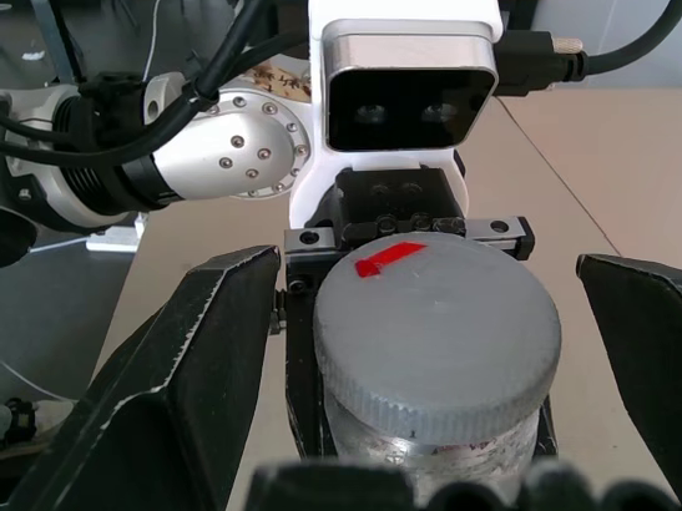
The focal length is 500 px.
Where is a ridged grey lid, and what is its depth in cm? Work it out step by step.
Position in the image: (434, 327)
Opposite edges: (316, 339), (560, 339)
Apparent size = 560 - 316 = 244 px
Real size ≈ 4.3 cm
Distance from the camera = focal length × real size / apparent size = 500 × 4.3 / 244 = 8.8 cm
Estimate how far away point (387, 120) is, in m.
0.128
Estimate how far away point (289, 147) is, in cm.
21.4
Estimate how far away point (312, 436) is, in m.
0.096
